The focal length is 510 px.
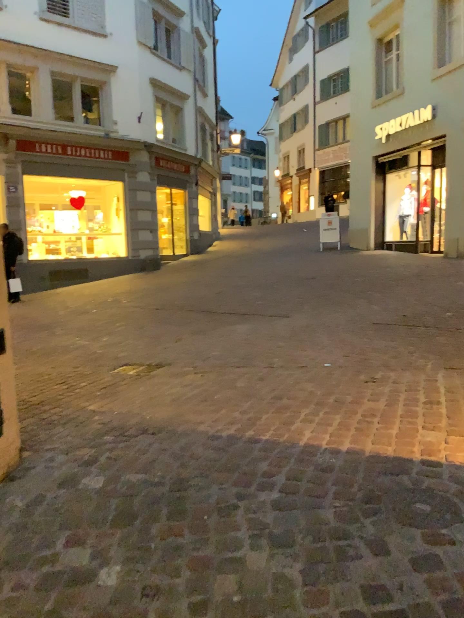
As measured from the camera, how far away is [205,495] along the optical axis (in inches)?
88.8

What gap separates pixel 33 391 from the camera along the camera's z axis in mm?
4141

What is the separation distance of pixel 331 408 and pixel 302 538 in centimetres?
140

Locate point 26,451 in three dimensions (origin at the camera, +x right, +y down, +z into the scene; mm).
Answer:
(-1131, 826, 2838)

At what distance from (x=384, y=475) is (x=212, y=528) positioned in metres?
0.82

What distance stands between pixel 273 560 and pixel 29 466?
1473 millimetres

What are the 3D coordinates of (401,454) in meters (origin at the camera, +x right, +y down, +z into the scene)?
(0.83, 0.74, 2.51)

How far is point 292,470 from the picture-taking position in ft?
7.92

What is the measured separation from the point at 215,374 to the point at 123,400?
0.89 meters

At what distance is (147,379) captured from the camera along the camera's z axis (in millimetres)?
4324

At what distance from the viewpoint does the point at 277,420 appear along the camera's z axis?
10.1 ft

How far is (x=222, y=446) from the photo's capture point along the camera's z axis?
277cm

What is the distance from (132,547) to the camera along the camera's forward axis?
1.92m

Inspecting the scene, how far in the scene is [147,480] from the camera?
2424 millimetres

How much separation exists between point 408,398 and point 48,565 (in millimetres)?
2340

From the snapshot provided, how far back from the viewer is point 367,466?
2.41m

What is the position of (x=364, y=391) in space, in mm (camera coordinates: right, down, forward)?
(920, 611, 3525)
